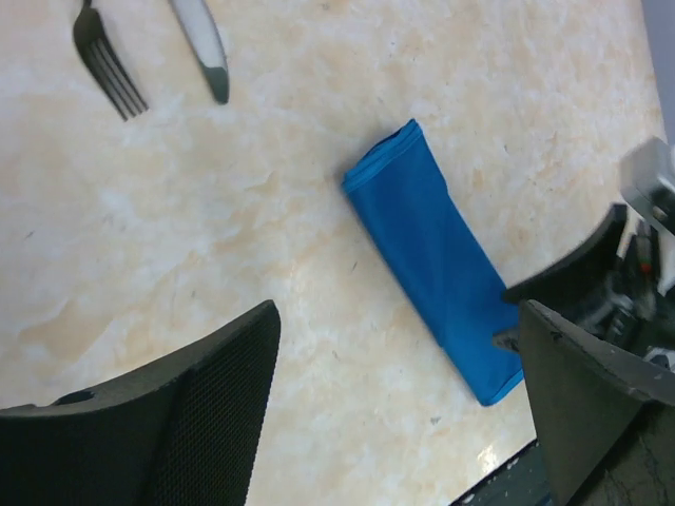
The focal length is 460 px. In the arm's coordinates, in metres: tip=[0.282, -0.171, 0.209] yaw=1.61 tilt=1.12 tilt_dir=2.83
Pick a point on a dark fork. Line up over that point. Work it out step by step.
Dark fork: at (91, 42)
Spot straight below the gripper: (234, 314)
Error right in the picture ≈ -0.096 m
Error up in the picture ≈ 0.160 m
Picture right, in the arm's axes = (cos(yaw), sin(yaw)) = (cos(1.61), sin(1.61)) = (-0.039, 0.999)
Picture up, in the arm's axes = (-sin(yaw), cos(yaw)) = (-0.999, -0.039)
Move = error right × picture right + error up × picture up = -0.096 × (-0.039, 0.999) + 0.160 × (-0.999, -0.039) = (-0.156, -0.102) m
Target = tip + move = (0.282, -0.171) + (-0.156, -0.102) = (0.126, -0.273) m
Distance to move = √((-0.156)² + (-0.102)²) = 0.186 m
Lined up already (within 0.02 m)? 0.186 ≥ 0.02, so no
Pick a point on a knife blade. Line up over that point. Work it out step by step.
Knife blade: at (209, 55)
Spot straight below the gripper: (234, 314)
Error right in the picture ≈ -0.029 m
Error up in the picture ≈ 0.175 m
Picture right, in the arm's axes = (cos(yaw), sin(yaw)) = (cos(1.61), sin(1.61)) = (-0.039, 0.999)
Picture up, in the arm's axes = (-sin(yaw), cos(yaw)) = (-0.999, -0.039)
Move = error right × picture right + error up × picture up = -0.029 × (-0.039, 0.999) + 0.175 × (-0.999, -0.039) = (-0.174, -0.036) m
Target = tip + move = (0.282, -0.171) + (-0.174, -0.036) = (0.108, -0.207) m
Distance to move = √((-0.174)² + (-0.036)²) = 0.178 m
Lined up already (within 0.02 m)? 0.178 ≥ 0.02, so no
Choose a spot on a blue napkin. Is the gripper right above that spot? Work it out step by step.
Blue napkin: at (392, 185)
Spot straight below the gripper: (234, 314)
Error right in the picture ≈ 0.111 m
Error up in the picture ≈ 0.103 m
Picture right, in the arm's axes = (cos(yaw), sin(yaw)) = (cos(1.61), sin(1.61)) = (-0.039, 0.999)
Picture up, in the arm's axes = (-sin(yaw), cos(yaw)) = (-0.999, -0.039)
Move = error right × picture right + error up × picture up = 0.111 × (-0.039, 0.999) + 0.103 × (-0.999, -0.039) = (-0.107, 0.107) m
Target = tip + move = (0.282, -0.171) + (-0.107, 0.107) = (0.175, -0.064) m
Distance to move = √((-0.107)² + 0.107²) = 0.151 m
Lined up (within 0.02 m)? 0.151 ≥ 0.02, so no
